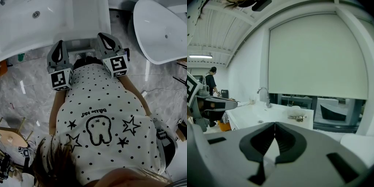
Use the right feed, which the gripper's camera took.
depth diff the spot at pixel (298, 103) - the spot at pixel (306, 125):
36.9 in
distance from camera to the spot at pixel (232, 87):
69.7 in
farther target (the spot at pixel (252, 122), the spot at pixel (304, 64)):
the spot at pixel (304, 64)
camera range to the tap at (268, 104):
25.3 in
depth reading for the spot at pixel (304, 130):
2.7 in
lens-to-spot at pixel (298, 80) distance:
27.8 in
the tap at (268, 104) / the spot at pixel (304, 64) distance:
27.0 in
